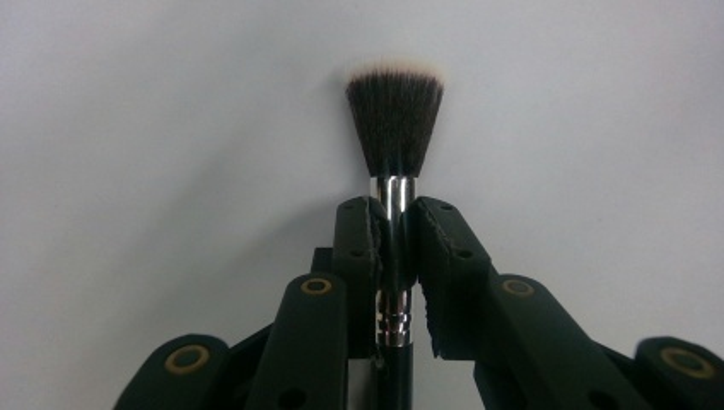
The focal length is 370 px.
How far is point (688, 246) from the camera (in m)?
0.130
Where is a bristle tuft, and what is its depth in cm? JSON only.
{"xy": [393, 89], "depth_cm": 8.7}
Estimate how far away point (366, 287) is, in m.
0.074
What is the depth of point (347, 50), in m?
0.120
